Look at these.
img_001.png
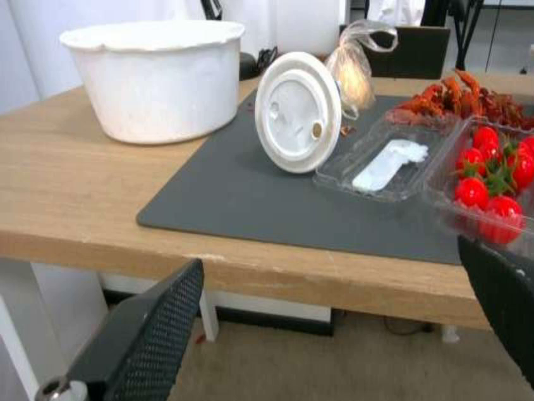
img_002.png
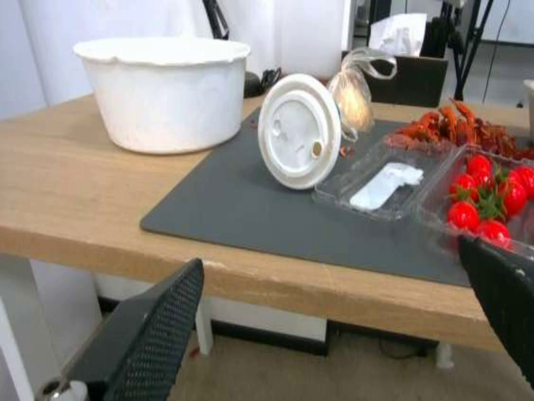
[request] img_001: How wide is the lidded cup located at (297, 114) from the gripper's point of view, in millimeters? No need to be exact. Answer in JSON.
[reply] {"estimate_mm": 89}
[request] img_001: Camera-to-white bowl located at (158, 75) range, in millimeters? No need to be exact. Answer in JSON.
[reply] {"estimate_mm": 347}
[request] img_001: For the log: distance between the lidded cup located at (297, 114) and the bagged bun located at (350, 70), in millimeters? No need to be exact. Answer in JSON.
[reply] {"estimate_mm": 217}
